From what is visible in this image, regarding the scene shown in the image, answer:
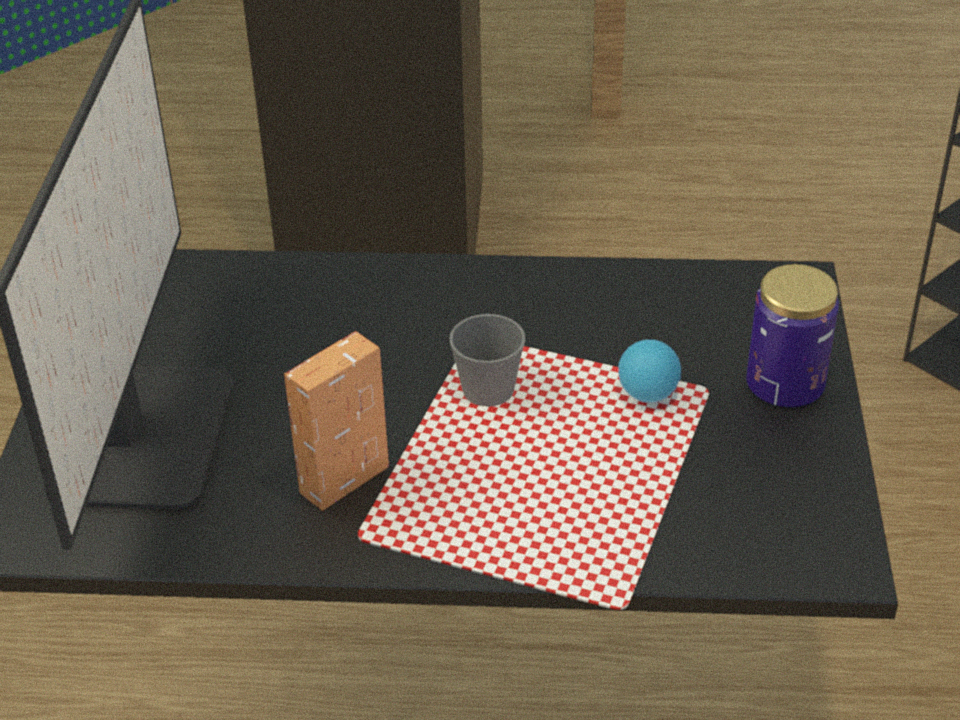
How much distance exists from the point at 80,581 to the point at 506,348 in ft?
1.735

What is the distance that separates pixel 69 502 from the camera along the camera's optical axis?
4.888 feet

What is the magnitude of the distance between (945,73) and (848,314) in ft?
3.347

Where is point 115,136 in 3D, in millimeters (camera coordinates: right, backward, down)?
(-369, -1602, -226)

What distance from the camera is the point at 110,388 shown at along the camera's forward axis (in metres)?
1.610

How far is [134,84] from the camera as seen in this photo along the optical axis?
5.458ft

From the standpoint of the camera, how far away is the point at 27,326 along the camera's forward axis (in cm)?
136.2

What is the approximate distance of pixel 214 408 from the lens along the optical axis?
1769mm

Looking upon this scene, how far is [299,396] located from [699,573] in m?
0.437

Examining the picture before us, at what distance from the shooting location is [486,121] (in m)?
3.795

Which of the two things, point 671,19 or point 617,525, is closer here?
point 617,525

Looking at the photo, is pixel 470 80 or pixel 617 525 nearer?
pixel 617 525

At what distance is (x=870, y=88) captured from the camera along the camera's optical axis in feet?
12.722

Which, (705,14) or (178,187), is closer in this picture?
(178,187)

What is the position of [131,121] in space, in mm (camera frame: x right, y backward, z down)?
(-365, -1657, -250)

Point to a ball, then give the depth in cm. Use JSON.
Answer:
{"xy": [649, 371], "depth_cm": 172.8}

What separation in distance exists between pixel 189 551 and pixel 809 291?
2.326 ft

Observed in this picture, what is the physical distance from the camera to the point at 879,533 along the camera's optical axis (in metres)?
1.623

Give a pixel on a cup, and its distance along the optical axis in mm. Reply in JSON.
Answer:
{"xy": [487, 347], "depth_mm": 1796}
